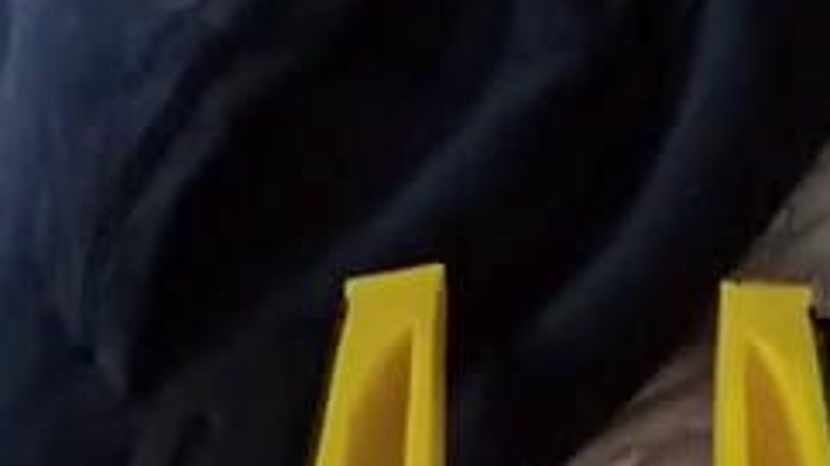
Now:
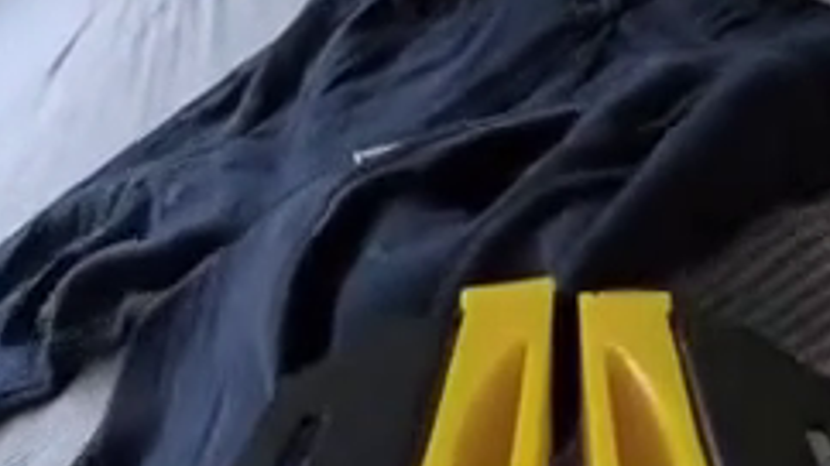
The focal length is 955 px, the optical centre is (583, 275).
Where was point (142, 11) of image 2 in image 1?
out of view
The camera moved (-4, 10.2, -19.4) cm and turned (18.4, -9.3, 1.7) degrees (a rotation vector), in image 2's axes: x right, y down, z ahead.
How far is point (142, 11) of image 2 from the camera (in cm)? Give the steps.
Same point in image 1: out of view, so can't triangulate
Depth ~ 104.9 cm
